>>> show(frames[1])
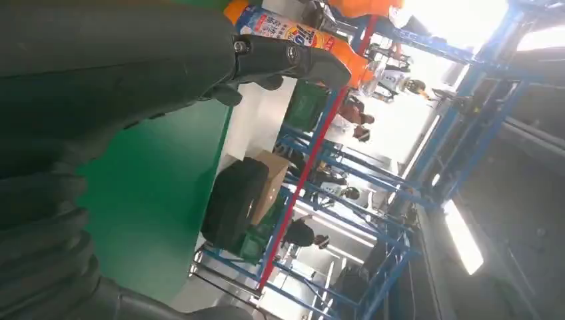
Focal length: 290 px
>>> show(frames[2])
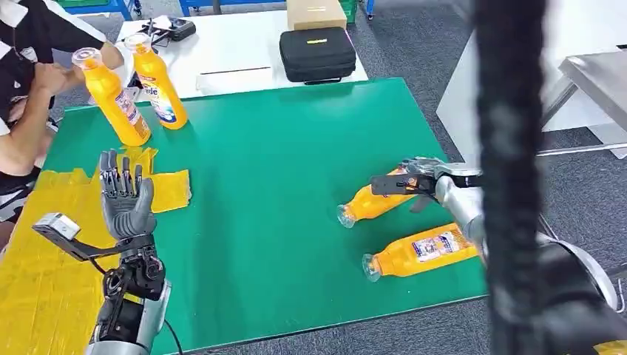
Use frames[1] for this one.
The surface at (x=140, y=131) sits forty centimetres from the camera.
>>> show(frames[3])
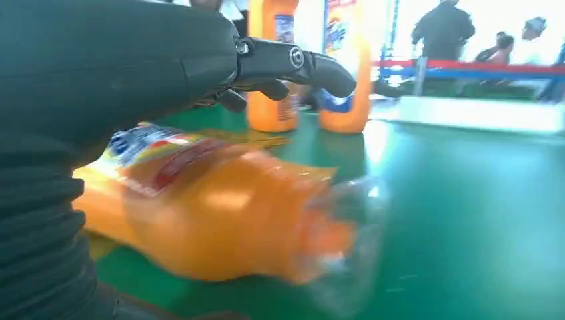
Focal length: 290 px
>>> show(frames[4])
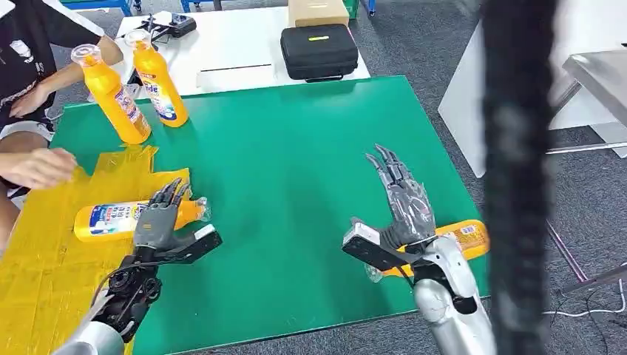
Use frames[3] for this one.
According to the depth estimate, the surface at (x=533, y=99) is one hundred sixty-one centimetres from the camera.
